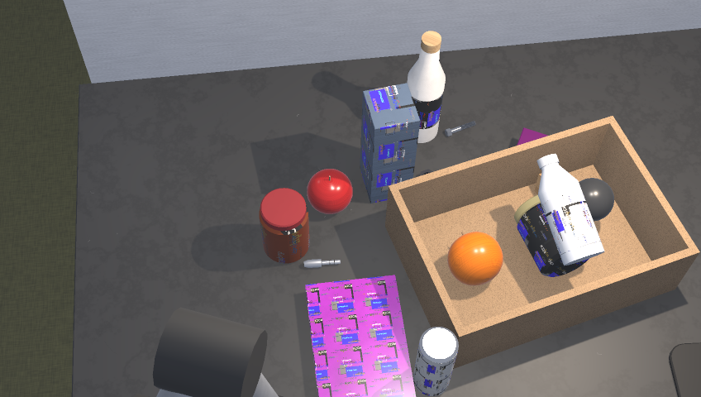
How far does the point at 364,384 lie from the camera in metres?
1.39

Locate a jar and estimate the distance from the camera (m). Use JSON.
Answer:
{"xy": [284, 225], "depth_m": 1.422}

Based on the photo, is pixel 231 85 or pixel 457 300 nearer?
pixel 457 300

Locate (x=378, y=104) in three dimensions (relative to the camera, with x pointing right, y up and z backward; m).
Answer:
(0.041, 0.138, -1.425)

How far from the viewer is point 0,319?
2.49m

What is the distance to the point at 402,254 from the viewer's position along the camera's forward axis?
4.911 ft

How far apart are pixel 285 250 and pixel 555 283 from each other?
1.375ft

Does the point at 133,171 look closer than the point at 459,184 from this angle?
No

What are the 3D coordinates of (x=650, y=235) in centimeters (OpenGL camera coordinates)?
(46.4, -5.7, -150.2)

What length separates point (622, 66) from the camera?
1.74 meters

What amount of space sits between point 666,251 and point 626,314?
0.11 m

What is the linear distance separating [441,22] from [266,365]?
2.581 feet

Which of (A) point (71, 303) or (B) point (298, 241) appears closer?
(B) point (298, 241)

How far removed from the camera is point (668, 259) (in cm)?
139.5

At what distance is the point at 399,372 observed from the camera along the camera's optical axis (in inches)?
55.16

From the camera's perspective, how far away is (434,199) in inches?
59.78

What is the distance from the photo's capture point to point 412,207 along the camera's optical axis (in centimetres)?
151.2

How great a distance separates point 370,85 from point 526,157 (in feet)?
1.10
